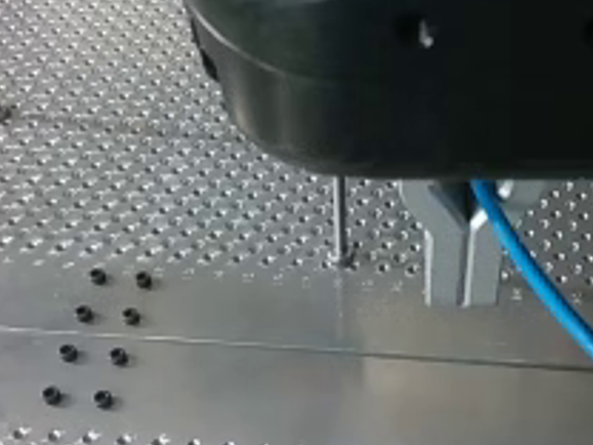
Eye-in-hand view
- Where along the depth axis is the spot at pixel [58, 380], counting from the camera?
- Looks like 53.6 centimeters.
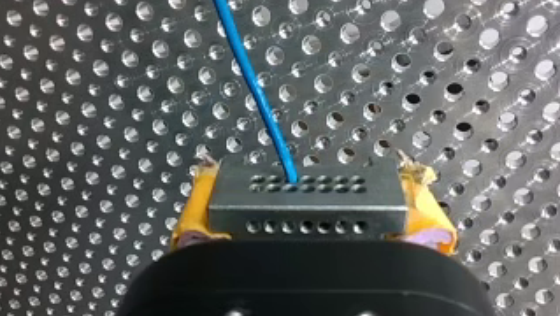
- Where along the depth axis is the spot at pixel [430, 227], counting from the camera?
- Looks like 11.1 centimeters.
